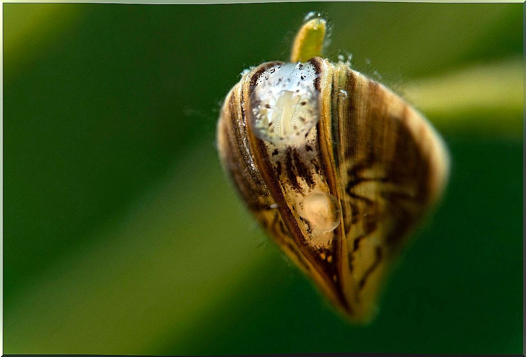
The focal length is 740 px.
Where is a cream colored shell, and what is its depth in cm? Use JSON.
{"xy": [331, 172], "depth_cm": 4.1}
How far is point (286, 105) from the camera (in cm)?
4.1
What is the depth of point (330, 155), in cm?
4.1
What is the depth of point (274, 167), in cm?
4.2
